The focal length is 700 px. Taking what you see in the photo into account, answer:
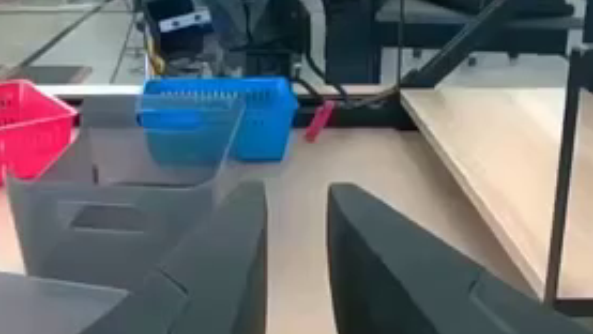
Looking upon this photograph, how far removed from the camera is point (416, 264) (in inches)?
3.12

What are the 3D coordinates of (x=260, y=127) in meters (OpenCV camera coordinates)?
(-0.031, -0.032, 0.558)

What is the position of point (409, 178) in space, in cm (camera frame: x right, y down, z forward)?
(7.8, 0.7, 50.0)

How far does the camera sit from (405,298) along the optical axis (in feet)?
0.241

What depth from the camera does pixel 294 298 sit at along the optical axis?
37.4 centimetres

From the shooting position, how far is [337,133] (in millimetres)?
569

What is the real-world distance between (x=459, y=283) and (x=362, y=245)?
0.015m

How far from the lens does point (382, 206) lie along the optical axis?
0.318 ft

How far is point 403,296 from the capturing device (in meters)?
0.074

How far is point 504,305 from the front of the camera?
2.77 inches

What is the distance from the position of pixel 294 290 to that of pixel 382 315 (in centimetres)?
30.2

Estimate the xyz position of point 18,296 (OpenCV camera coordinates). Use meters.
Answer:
(-0.143, 0.066, 0.352)

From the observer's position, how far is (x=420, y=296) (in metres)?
0.072

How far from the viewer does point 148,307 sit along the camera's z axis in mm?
67
